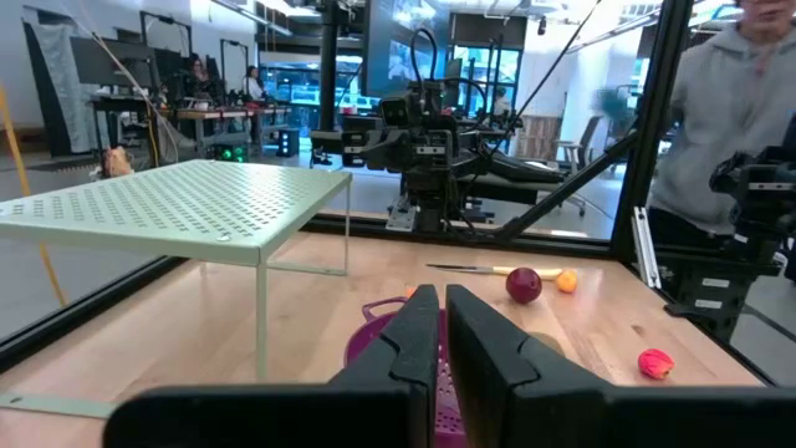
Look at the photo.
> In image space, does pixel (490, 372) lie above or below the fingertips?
In the picture, pixel (490, 372) is below the fingertips.
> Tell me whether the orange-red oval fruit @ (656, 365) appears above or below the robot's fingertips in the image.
In the image, the orange-red oval fruit @ (656, 365) is below the robot's fingertips.
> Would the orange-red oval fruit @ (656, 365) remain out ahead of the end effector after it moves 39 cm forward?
no
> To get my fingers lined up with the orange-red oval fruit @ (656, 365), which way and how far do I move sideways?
Close to 249 mm to the right.
